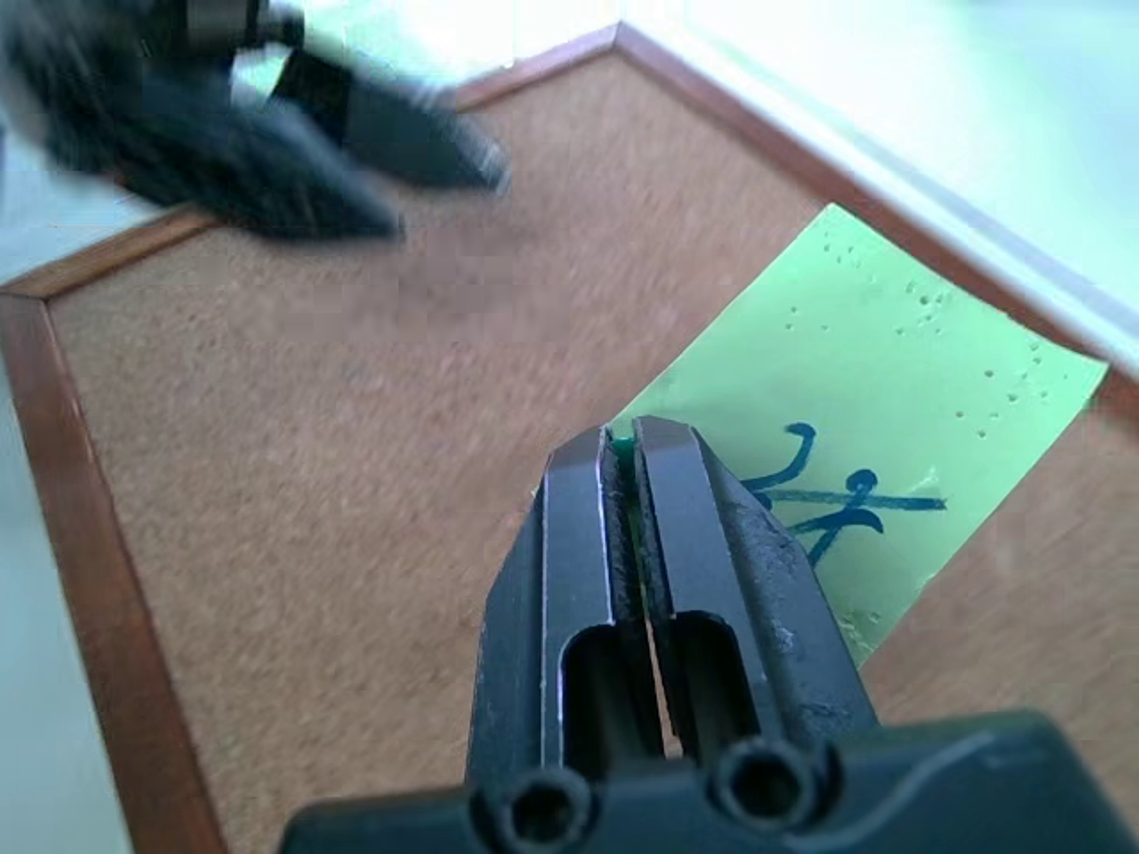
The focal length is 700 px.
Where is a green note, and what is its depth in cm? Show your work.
Position in the image: (922, 401)
Opposite edges: (745, 290), (985, 518)
Apparent size = sqrt((985 - 745)**2 + (518 - 290)**2) = 331 px
Real size ~ 5.5 cm
Depth = focal length * real size / apparent size = 700 * 5.5 / 331 = 11.6 cm
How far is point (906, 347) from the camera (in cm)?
11.2
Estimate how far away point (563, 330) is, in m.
0.24
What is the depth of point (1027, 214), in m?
0.29
